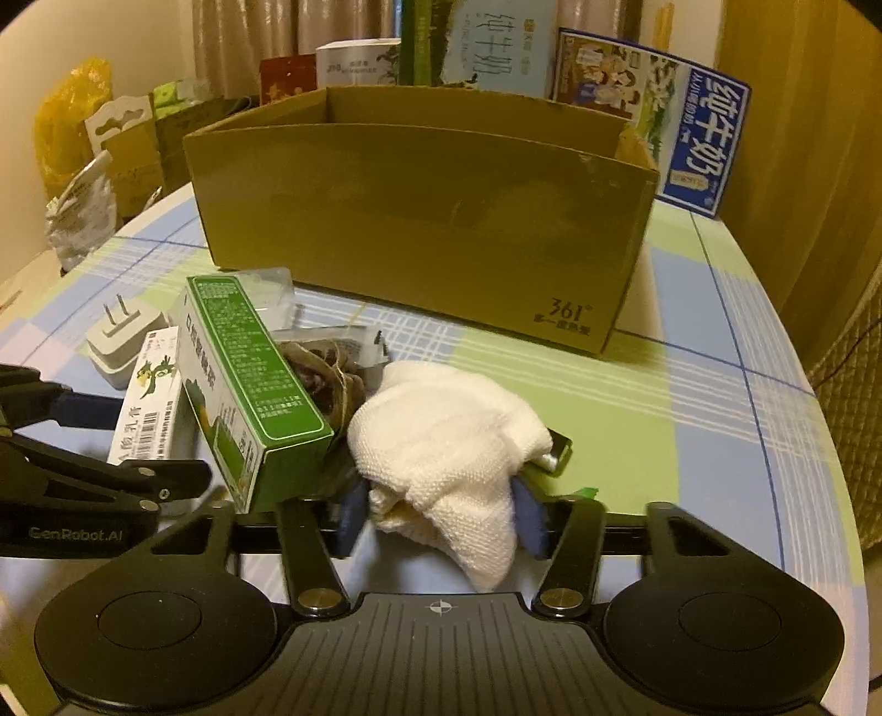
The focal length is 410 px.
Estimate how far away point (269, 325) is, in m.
0.265
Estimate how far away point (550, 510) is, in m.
0.096
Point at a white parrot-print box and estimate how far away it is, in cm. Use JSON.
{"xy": [149, 396], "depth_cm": 18.3}
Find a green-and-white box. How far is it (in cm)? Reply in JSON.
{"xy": [248, 385], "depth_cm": 14.6}
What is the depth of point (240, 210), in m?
0.270
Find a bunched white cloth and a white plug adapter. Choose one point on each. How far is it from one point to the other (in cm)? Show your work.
Bunched white cloth: pixel (441, 457), depth ≈ 12.1 cm
White plug adapter: pixel (124, 341), depth ≈ 21.5 cm
Difference in the image plane ≈ 21.8 cm
Depth difference = 21.5 - 12.1 = 9.4 cm
Total distance = sqrt(difference in the image plane^2 + depth difference^2) = sqrt(21.8^2 + 9.4^2) = 23.7 cm
